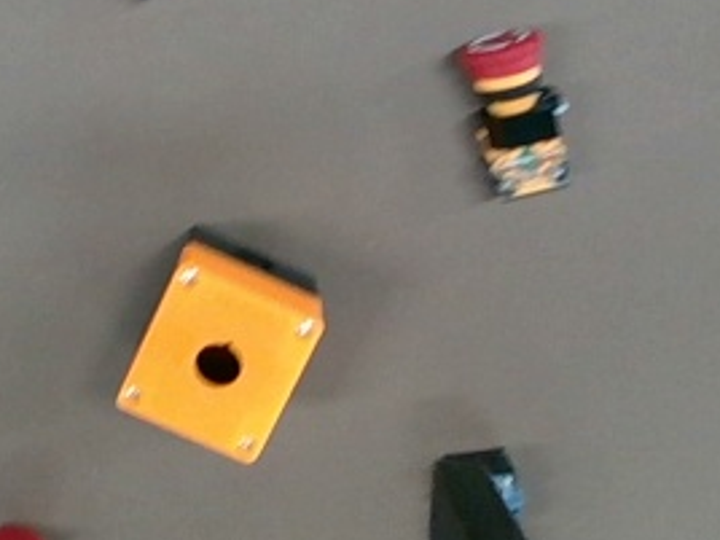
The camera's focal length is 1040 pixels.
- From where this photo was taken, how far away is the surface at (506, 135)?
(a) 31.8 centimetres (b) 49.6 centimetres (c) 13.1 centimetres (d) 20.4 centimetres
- b
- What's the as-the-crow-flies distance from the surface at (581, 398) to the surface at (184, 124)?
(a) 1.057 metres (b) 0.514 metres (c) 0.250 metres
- c
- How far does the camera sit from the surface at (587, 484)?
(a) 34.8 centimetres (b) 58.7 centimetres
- b
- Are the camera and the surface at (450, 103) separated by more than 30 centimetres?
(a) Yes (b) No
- a
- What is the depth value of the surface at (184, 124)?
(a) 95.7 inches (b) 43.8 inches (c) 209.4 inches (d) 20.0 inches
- d
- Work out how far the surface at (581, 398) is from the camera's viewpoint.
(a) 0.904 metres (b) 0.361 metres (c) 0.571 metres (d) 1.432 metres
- c
